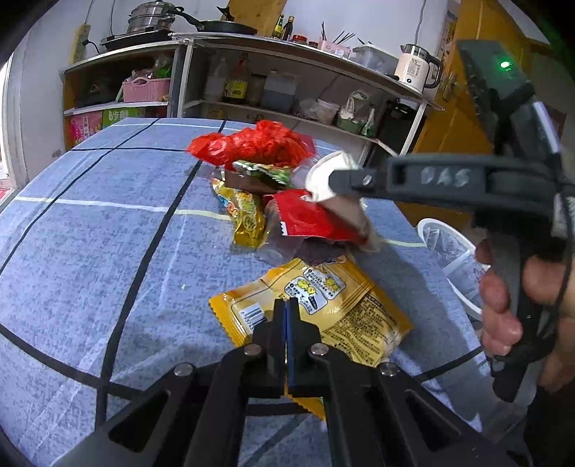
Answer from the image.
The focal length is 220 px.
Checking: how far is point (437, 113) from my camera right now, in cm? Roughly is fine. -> 81 cm
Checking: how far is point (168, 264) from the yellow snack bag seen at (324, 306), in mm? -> 109 mm
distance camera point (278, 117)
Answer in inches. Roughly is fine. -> 45 in
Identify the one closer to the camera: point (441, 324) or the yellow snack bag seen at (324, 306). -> The yellow snack bag seen at (324, 306)
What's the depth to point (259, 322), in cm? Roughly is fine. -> 11 cm
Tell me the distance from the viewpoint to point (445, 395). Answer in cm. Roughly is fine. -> 10 cm
